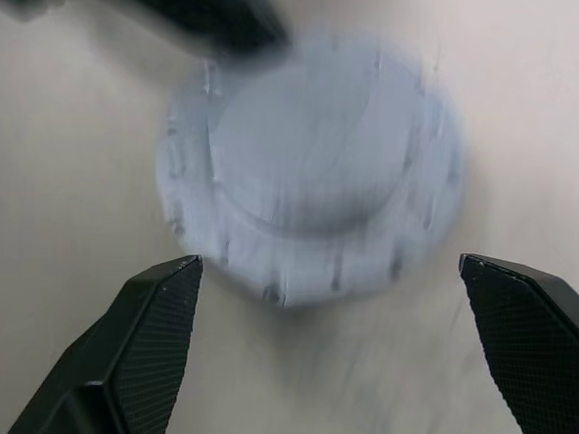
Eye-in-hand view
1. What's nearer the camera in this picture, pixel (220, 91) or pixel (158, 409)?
When pixel (220, 91) and pixel (158, 409) are compared by distance to the camera, the closer is pixel (158, 409).
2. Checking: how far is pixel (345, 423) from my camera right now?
The camera is separated from pixel (345, 423) by 0.121 m.
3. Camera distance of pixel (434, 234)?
From where the picture was taken, pixel (434, 234) is about 0.129 m away.
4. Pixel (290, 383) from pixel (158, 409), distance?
Measured in 3D, the distance from pixel (290, 383) to pixel (158, 409) is 0.062 m.
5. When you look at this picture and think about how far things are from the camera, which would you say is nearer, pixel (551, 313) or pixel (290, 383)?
When pixel (551, 313) and pixel (290, 383) are compared by distance to the camera, the closer is pixel (551, 313).
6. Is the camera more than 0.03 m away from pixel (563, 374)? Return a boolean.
True
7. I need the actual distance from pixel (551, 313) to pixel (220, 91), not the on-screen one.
The real-world distance between pixel (551, 313) and pixel (220, 91) is approximately 0.120 m.
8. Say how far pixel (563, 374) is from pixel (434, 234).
A straight line from pixel (563, 374) to pixel (434, 234) would be 0.068 m long.
